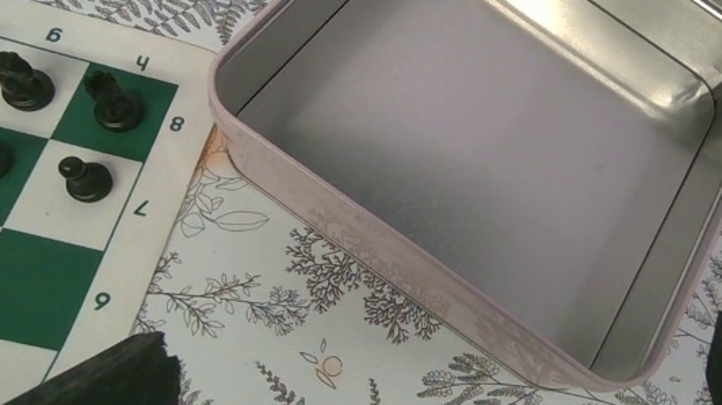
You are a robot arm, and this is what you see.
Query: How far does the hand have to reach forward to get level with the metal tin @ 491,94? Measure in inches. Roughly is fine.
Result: 8 inches
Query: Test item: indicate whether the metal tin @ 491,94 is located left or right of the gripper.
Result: right
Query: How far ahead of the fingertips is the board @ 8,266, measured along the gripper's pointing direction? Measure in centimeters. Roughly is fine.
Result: 10 centimeters
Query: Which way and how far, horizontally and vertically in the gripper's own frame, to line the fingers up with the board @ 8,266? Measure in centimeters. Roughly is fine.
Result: left: 16 centimeters, down: 5 centimeters
